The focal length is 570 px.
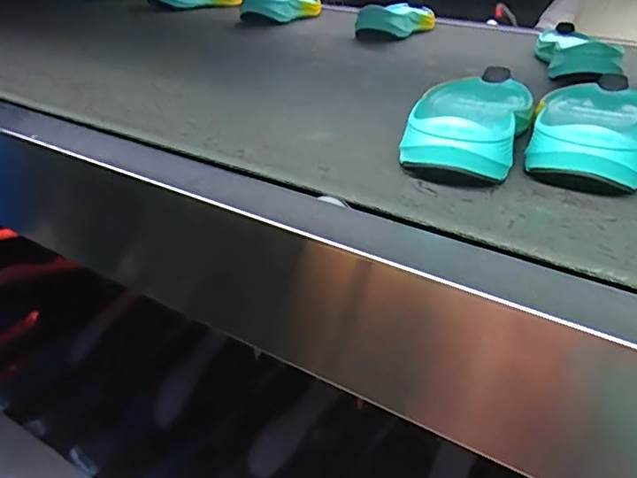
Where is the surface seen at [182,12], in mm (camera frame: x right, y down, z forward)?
(-245, -408, 1021)

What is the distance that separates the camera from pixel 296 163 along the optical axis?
0.393m

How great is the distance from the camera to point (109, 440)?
2.480 feet

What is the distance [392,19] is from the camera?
2.637 feet

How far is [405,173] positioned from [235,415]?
1.731 feet

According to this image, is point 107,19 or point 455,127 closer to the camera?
point 455,127

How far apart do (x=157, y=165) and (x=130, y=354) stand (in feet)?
2.066

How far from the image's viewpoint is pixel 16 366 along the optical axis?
0.847 meters

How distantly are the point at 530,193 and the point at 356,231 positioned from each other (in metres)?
0.131

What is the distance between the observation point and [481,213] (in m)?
0.335

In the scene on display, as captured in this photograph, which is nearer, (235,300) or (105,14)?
(235,300)

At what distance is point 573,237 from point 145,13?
962 millimetres

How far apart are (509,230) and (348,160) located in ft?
0.432

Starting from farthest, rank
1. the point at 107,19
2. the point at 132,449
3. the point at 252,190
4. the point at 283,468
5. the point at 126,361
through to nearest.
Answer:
1. the point at 107,19
2. the point at 126,361
3. the point at 132,449
4. the point at 283,468
5. the point at 252,190

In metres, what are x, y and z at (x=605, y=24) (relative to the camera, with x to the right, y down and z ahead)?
(0.616, -0.460, 1.212)

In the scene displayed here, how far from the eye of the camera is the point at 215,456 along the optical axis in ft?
2.476

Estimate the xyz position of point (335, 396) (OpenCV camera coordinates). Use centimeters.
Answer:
(2.3, 20.5, 73.9)

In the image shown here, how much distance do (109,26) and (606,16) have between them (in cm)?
102.3

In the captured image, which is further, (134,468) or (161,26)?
(161,26)

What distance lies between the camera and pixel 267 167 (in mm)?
387

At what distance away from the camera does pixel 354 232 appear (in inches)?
11.96

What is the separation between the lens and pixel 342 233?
0.986ft

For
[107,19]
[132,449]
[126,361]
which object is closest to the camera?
[132,449]
